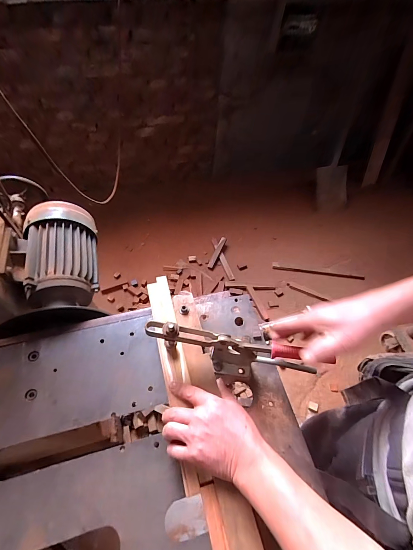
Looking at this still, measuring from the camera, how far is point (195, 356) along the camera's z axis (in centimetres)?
45.8

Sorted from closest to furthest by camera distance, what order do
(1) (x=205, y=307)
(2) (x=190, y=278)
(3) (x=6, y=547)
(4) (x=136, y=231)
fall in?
(3) (x=6, y=547) → (1) (x=205, y=307) → (2) (x=190, y=278) → (4) (x=136, y=231)

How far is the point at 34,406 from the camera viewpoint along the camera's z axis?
436mm

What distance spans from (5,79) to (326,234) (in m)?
1.814

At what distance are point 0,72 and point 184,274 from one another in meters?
1.202

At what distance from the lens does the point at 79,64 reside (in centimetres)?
121.4

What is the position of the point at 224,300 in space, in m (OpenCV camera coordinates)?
(0.036, 0.052, 0.557)

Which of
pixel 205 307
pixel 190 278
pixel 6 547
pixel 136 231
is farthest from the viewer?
pixel 136 231

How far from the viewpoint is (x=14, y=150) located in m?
1.505

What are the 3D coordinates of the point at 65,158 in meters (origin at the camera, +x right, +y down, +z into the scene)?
(-0.822, -0.679, 1.600)

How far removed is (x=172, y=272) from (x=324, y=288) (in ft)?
2.744

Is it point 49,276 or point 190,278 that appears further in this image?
point 190,278

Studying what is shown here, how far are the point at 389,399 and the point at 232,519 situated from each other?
26.3 cm

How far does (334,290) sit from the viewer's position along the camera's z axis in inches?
58.91

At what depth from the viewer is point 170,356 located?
1.487 feet

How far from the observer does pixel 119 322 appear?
0.520 meters

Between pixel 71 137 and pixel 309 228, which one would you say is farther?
pixel 309 228

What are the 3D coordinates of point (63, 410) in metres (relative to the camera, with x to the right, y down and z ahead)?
(-0.226, 0.214, 0.433)

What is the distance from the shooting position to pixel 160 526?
0.365m

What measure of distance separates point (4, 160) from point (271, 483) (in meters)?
1.889

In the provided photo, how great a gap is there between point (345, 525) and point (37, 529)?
378 millimetres

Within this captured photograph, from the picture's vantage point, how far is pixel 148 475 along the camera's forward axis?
0.395 m

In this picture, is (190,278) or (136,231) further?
(136,231)
